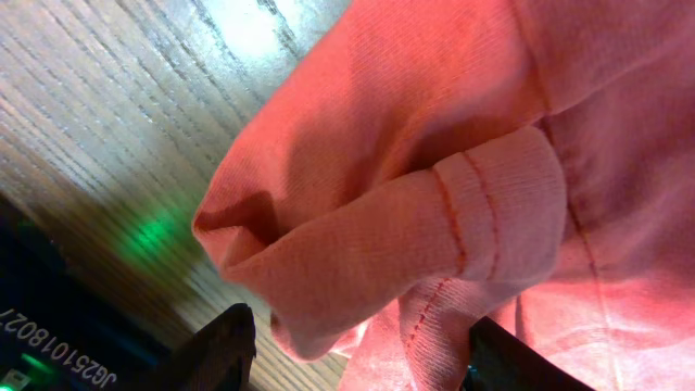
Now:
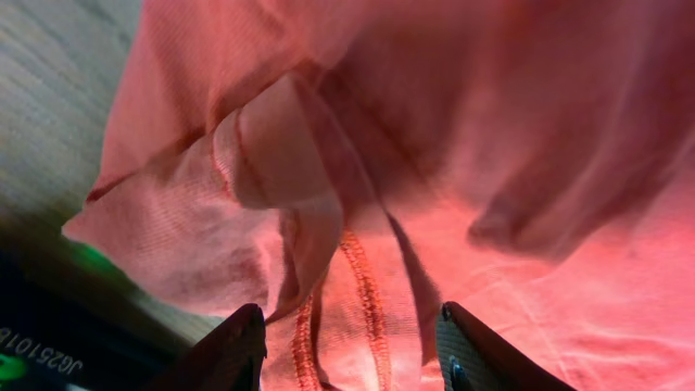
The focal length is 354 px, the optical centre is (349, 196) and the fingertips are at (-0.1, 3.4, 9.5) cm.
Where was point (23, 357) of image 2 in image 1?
[57, 364]
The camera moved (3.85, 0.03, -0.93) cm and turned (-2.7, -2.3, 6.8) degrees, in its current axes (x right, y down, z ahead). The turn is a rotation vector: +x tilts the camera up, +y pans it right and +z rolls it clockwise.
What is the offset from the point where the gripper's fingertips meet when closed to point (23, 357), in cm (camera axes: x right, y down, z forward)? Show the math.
In image 1: (57, 364)
Lens distortion: small
Without the rotation = (57, 364) rotated by (2.7, 2.3, -6.8) degrees = (106, 370)
Shift in x = 106 - 23 = 83 px
Pixels from centre = 106 - 349 = -243 px
Depth = (focal length × move right - pixels from centre × move ahead) / shift = (354 × 3.85 - (-243) × (-0.93)) / 83 = (1362.9 - 225.99) / 83 = 1136.91 / 83 = 13.7 cm
Right of the camera ≈ -12.8 cm
Down from the camera ≈ 6.3 cm
Offset = (right, down, depth) - fingertips = (-12.8, 6.3, 13.7) - (-0.1, 3.4, 9.5) = (-12.7, 2.9, 4.2) cm
Between the fingers? no
